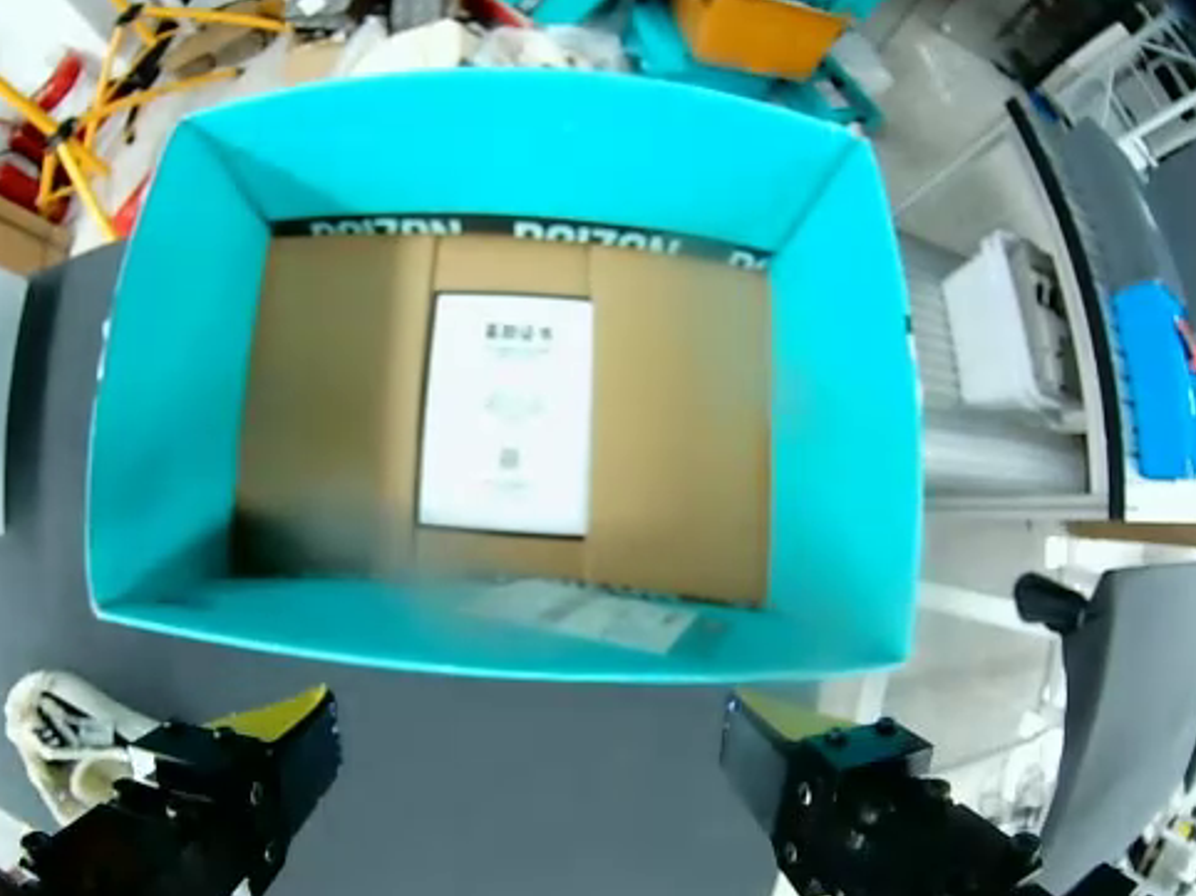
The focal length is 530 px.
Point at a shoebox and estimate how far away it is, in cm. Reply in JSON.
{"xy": [348, 435], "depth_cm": 34.2}
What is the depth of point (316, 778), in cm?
9.4
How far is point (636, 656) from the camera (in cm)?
21.4
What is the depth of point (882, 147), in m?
0.343
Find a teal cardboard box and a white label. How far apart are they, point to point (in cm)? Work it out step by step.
Teal cardboard box: pixel (254, 170), depth ≈ 25.5 cm
White label: pixel (509, 405), depth ≈ 34.5 cm
Gap across the image ≈ 22.9 cm
Depth gap = 34.5 - 25.5 = 9.0 cm
Distance = sqrt(gap across the image^2 + depth gap^2) = sqrt(22.9^2 + 9.0^2) = 24.6 cm
